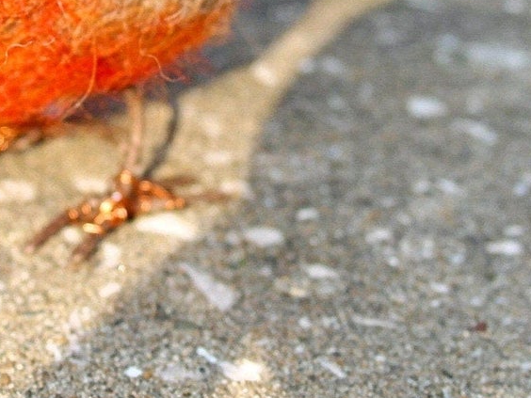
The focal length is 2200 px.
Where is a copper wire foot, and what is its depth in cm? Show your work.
Position in the image: (121, 194)
Endpoints: (29, 248), (168, 139)
Size in pixels = sqrt((168 - 29)^2 + (248 - 139)^2) = 177 px
Real size: about 2.0 cm
Distance = focal length * real size / size in pixels = 2200 * 2.0 / 177 = 24.9 cm
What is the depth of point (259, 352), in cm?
23.3
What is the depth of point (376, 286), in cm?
24.4
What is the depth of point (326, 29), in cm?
30.6
